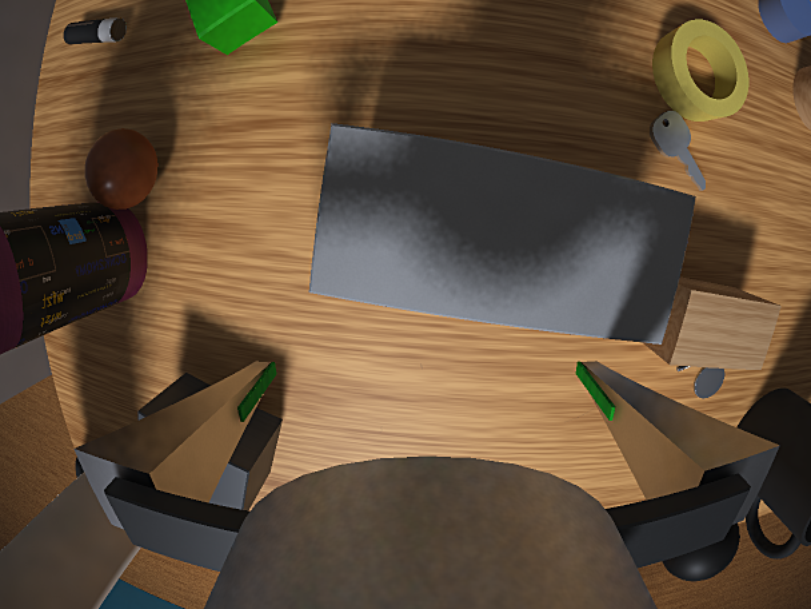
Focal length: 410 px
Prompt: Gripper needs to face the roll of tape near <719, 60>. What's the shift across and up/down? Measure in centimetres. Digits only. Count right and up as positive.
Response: (14.8, 13.2)

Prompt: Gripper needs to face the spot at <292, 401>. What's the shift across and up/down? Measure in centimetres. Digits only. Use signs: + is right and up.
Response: (-7.0, -4.6)

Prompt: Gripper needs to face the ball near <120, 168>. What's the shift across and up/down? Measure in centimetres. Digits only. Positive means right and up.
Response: (-13.7, 7.7)

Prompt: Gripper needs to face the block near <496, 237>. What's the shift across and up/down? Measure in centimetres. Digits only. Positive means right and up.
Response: (2.1, 4.8)

